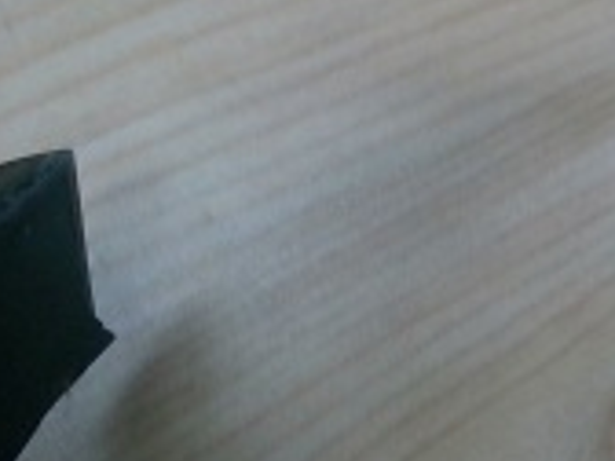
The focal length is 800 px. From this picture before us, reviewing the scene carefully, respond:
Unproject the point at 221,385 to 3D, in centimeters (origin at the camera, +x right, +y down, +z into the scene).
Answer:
(-1.1, 1.9, 10.5)

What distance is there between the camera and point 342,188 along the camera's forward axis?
114 mm

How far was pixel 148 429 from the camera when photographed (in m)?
0.106

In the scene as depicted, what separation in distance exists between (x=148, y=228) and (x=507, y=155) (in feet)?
0.170

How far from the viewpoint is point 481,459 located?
0.099 metres

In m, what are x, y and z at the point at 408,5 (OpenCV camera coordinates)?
(0.016, -0.036, 0.125)

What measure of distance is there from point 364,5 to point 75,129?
0.159ft

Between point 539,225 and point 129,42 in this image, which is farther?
point 129,42

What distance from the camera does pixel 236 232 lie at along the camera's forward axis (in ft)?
0.373

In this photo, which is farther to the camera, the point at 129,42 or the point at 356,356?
the point at 129,42

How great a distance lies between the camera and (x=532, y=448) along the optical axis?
99 millimetres

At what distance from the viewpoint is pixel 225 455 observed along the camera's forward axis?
0.102 m

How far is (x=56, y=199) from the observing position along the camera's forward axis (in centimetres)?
8.4

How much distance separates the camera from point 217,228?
114mm

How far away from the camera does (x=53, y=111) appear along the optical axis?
0.124 meters

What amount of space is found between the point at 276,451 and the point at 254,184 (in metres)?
0.037

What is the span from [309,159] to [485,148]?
0.026 meters

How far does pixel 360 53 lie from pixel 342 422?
0.182 ft

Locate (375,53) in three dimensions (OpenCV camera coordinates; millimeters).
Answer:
(11, -28, 122)

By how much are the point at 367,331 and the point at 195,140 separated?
1.55 inches
